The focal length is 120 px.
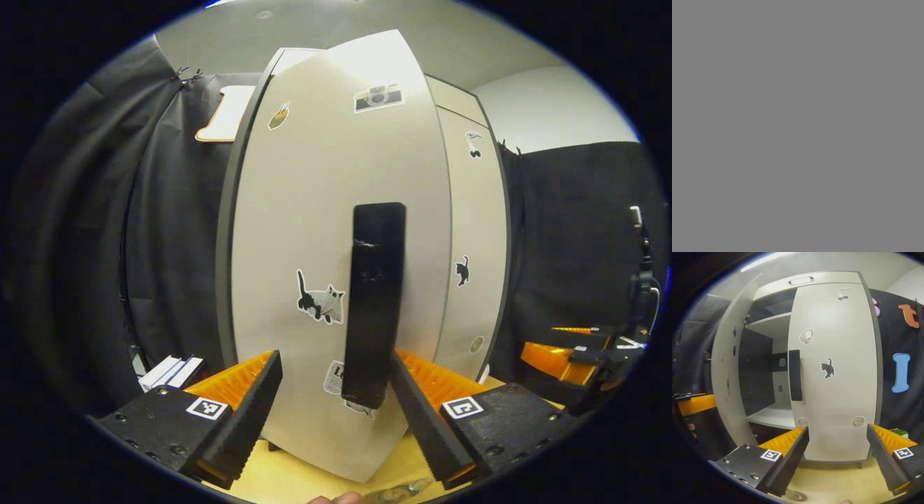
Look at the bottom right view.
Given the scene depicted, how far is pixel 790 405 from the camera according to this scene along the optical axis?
0.656 meters

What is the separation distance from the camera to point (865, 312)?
23.3 centimetres

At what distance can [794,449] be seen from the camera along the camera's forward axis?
0.089 m

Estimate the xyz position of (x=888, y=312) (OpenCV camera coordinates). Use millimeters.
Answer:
(581, -565, 468)

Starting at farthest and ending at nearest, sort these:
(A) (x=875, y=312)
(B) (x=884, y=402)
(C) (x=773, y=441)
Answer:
(B) (x=884, y=402)
(A) (x=875, y=312)
(C) (x=773, y=441)

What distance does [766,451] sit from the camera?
0.078m

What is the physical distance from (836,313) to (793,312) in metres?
0.141

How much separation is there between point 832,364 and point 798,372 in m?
0.094

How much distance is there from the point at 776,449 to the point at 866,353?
11.81 inches

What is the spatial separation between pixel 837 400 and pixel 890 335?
66.5 cm

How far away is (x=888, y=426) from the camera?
576 millimetres

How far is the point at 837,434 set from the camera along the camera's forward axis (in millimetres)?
295

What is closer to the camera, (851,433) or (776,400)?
(851,433)

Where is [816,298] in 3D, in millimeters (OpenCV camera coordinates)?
(29, -299, 284)

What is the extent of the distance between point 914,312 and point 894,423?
1099mm

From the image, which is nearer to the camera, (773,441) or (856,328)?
(773,441)

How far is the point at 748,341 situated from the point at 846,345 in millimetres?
457

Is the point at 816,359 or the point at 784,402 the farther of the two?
the point at 784,402

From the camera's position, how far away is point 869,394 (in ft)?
0.823

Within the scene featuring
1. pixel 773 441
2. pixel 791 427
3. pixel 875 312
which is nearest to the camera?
pixel 773 441

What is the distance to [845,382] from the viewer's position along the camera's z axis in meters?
0.272

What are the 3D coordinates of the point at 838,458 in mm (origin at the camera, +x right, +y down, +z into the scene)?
(122, 357, 307)

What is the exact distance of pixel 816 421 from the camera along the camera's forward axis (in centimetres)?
31.2
